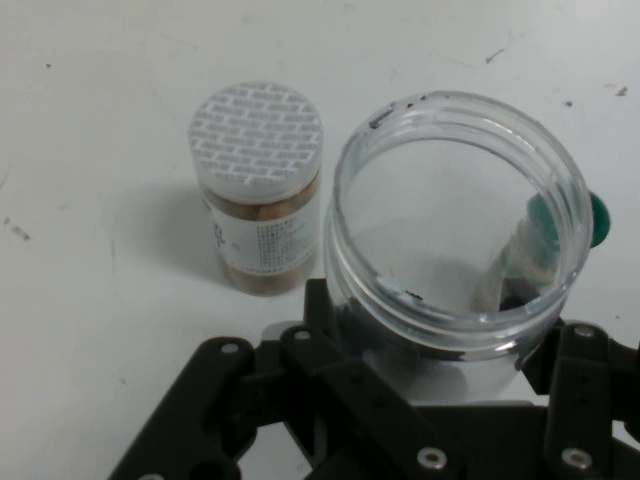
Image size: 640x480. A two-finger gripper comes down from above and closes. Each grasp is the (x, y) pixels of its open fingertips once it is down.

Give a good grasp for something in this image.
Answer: [[175, 177], [342, 163]]

